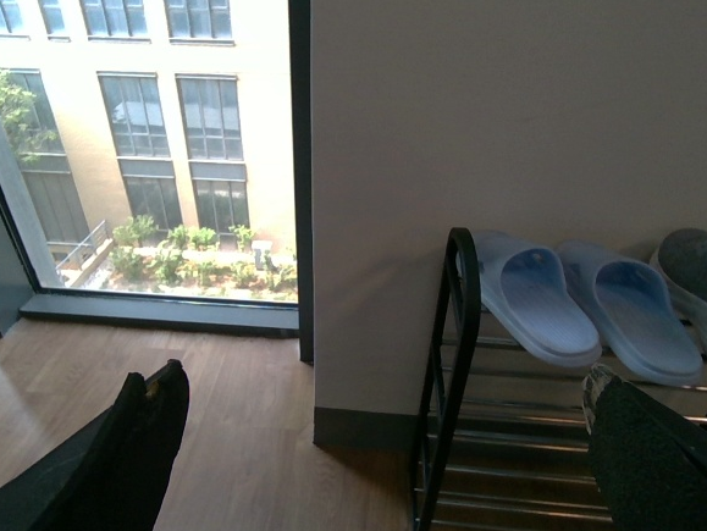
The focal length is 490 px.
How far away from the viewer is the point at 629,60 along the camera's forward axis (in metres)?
0.473

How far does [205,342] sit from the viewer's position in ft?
3.604

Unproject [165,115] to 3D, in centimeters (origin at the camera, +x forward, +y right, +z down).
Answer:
(99.2, -38.7, -30.9)

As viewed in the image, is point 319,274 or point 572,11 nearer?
point 572,11

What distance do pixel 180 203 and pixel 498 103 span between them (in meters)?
0.832

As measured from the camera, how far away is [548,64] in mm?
479

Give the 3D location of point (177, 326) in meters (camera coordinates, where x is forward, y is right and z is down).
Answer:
(1.184, -0.434, 0.151)

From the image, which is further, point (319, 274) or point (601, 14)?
point (319, 274)

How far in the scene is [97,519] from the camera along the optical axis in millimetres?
66

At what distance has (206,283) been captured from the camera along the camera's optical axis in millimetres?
1239

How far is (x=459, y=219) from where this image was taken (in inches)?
22.58

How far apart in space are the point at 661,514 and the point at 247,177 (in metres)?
1.047

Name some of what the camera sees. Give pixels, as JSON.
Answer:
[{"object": "tall window", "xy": [131, 134]}]

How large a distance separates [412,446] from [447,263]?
1.423ft

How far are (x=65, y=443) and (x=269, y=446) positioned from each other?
863mm

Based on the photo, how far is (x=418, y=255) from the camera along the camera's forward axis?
2.003ft

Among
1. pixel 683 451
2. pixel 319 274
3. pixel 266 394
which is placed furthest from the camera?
pixel 266 394

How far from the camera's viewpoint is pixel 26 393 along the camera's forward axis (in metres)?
1.032
